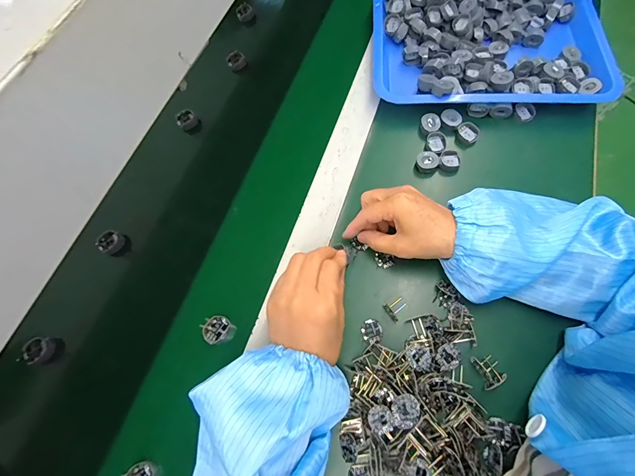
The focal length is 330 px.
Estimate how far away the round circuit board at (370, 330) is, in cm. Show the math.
Edges: (371, 318), (371, 344)
Actual size ~ 2.8 cm
Size in the image = 344 - 318 = 26 px
Distance = focal length * actual size / size in the image = 330 * 2.8 / 26 = 35.5 cm
